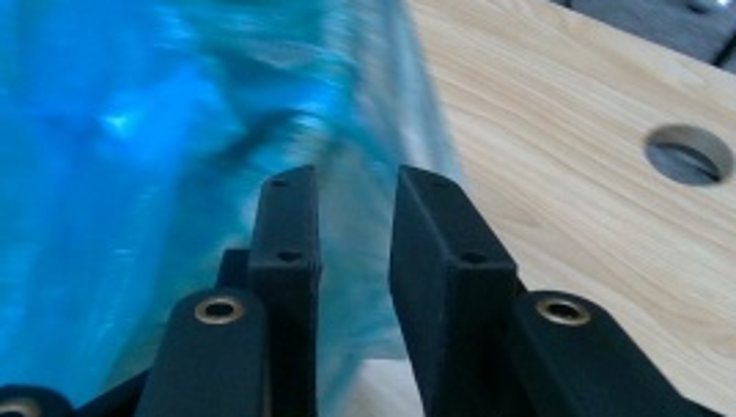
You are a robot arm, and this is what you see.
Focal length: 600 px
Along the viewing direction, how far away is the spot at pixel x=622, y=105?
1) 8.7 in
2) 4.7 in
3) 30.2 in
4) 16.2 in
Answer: 4
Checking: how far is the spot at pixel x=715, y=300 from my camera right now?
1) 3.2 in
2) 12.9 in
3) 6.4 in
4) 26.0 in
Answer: 2
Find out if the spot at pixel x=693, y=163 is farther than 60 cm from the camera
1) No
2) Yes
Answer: 1
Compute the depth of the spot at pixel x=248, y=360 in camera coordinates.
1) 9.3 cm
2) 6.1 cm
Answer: 2
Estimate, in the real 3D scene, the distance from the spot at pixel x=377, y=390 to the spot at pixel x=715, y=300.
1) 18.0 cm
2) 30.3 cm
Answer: 1
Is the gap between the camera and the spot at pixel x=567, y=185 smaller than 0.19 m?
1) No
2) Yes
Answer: 1
